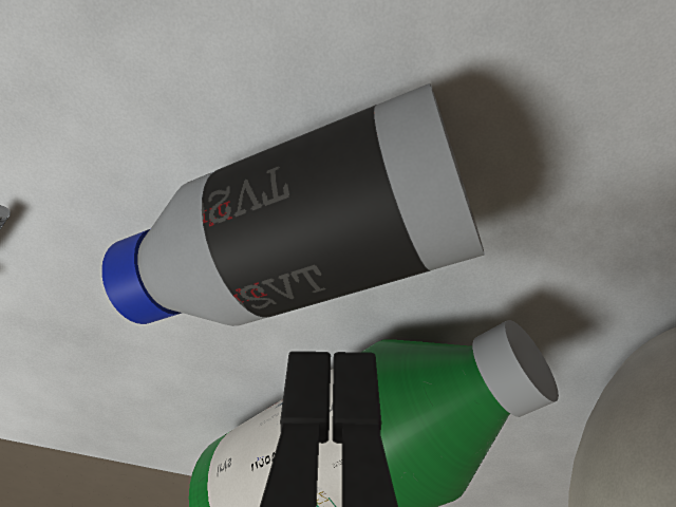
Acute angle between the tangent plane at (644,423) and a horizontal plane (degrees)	73
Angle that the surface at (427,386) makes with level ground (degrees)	72
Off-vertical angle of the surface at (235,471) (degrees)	19
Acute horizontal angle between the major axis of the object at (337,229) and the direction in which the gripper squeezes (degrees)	25
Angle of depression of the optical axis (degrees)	53
